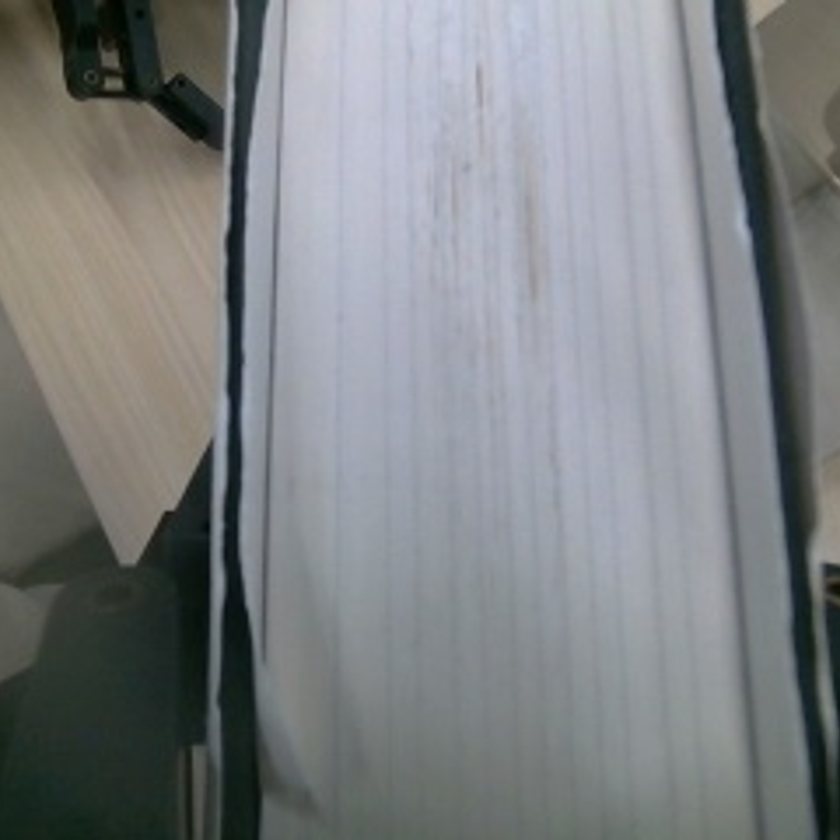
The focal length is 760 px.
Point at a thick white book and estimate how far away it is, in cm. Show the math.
Position in the image: (505, 498)
Edges: (222, 420), (782, 420)
Apparent span = 782 - 222 = 560 px
Actual span ~ 4.9 cm
Depth = focal length * actual span / apparent span = 760 * 4.9 / 560 = 6.7 cm
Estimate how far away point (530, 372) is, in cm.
6.7
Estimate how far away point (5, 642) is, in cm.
39.1
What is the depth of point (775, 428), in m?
0.064
